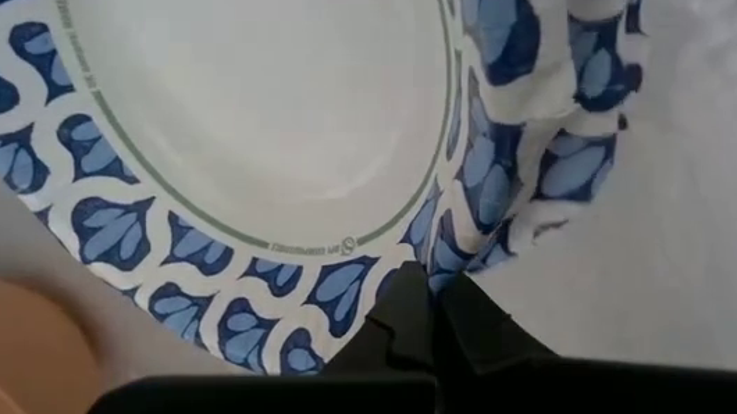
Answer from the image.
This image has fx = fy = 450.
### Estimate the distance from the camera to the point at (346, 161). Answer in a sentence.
That's 16.1 centimetres.

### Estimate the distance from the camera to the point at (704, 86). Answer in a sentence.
That's 14.9 centimetres.

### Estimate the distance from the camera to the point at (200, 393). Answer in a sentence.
That's 3.5 centimetres.

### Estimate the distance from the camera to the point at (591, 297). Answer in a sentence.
That's 19.2 centimetres.

